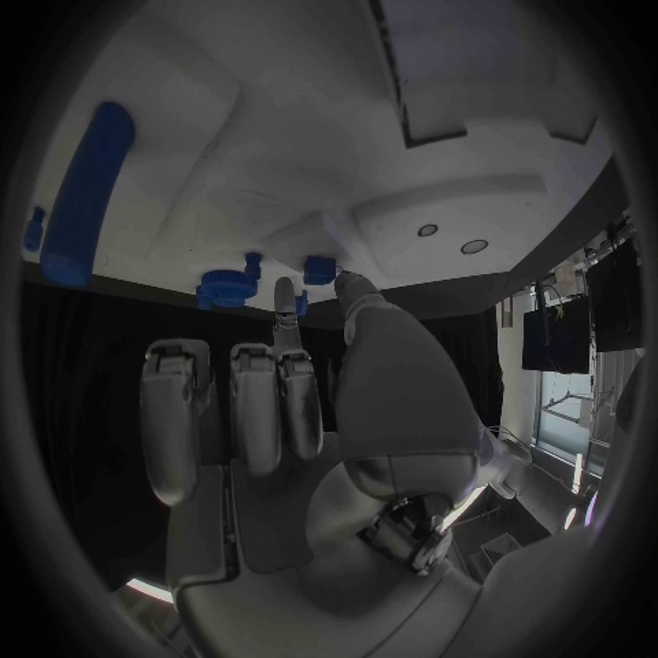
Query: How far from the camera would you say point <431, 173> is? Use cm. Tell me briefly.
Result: 6.8 centimetres.
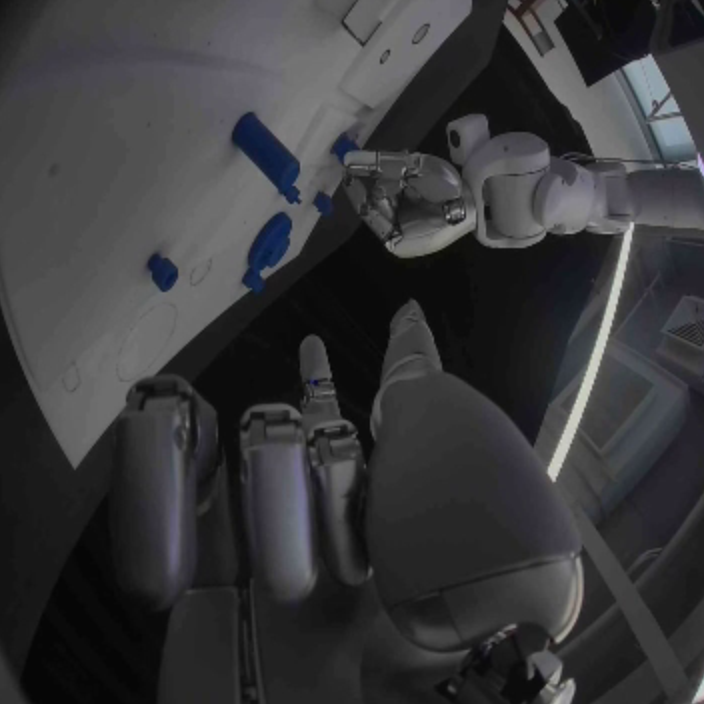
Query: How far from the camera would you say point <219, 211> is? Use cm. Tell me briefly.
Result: 16.1 centimetres.
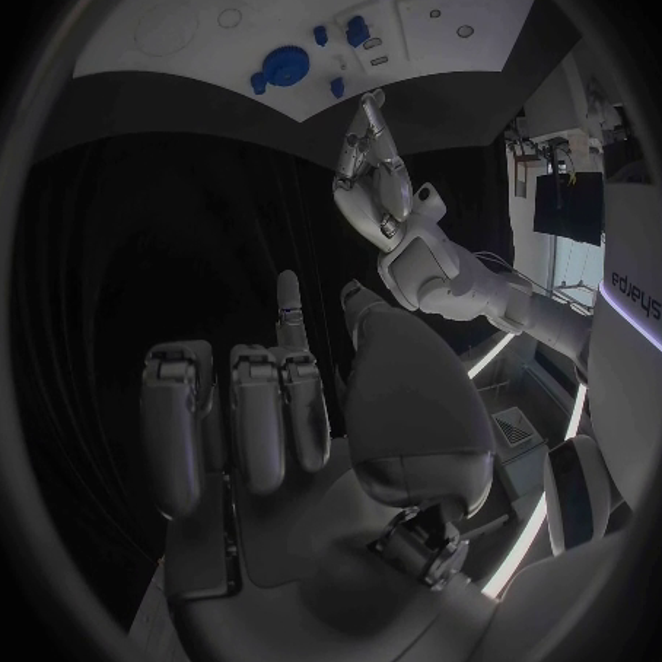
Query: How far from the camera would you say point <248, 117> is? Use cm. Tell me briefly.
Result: 25.5 centimetres.
